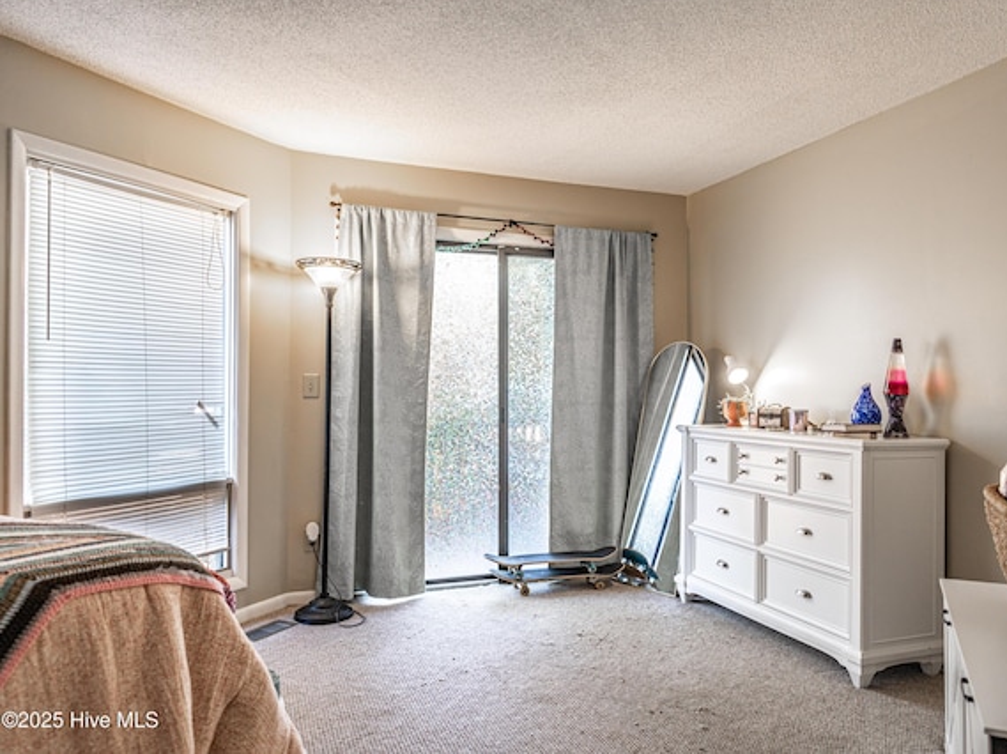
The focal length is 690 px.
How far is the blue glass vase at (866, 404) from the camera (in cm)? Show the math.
Endpoints: (865, 384), (865, 425)
True span ≈ 18.2 cm
Span in pixels = 425 − 384 = 41 px
Depth = focal length × true span ÷ span in pixels = 690 × 18.2 ÷ 41 = 306.3 cm
